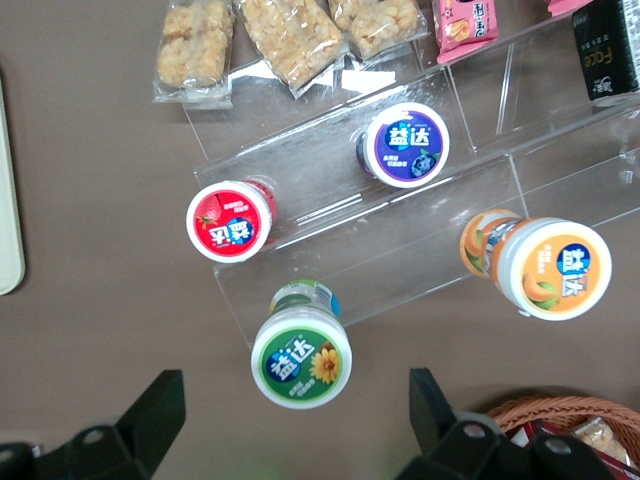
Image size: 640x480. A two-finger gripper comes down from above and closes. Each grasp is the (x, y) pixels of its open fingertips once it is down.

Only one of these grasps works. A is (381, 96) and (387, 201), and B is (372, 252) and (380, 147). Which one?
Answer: A

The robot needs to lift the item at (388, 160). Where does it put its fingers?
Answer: [[385, 96], [412, 198]]

